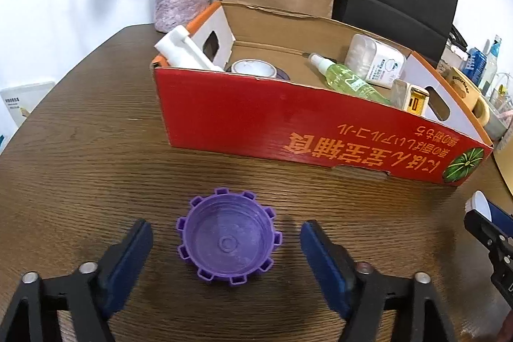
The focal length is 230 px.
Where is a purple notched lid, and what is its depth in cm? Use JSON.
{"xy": [230, 238], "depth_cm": 12.1}
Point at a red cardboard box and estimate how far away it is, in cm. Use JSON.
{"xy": [293, 120], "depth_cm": 13.2}
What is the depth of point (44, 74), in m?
0.527
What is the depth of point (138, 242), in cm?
8.8
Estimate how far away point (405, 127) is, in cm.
11.6
